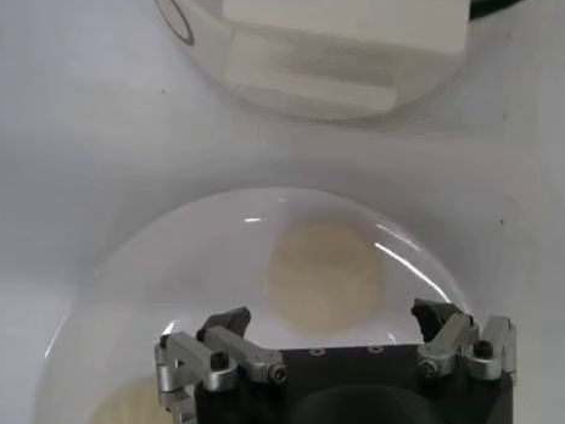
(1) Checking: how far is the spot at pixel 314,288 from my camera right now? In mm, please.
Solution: 297 millimeters
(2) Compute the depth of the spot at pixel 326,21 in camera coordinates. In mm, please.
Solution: 134 millimeters
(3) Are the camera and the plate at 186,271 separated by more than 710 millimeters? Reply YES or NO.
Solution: NO
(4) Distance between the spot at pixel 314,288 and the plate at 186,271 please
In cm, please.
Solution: 9.5 centimeters
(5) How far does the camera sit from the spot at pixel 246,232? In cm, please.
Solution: 30.1 centimeters
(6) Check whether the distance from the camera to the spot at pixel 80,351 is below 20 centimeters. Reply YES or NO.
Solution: NO
